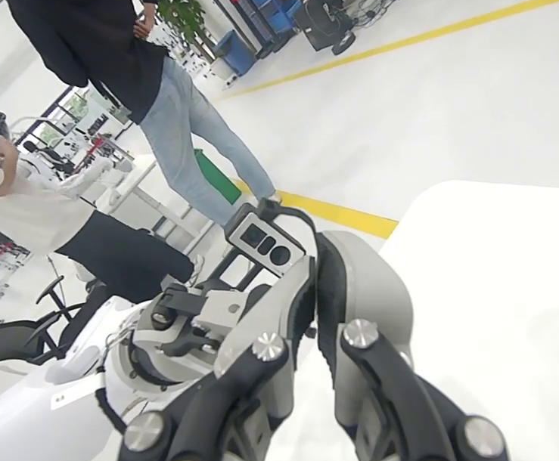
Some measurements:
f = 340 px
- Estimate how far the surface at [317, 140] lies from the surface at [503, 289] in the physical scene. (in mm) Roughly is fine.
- My estimate is 2255 mm.
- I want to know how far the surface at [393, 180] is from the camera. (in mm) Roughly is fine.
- 1663 mm.
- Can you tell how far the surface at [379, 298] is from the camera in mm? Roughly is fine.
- Looks like 97 mm.
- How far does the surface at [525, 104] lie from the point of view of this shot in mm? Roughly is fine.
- Around 1396 mm.
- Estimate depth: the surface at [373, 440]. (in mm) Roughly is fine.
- The surface at [373, 440] sits about 75 mm away.
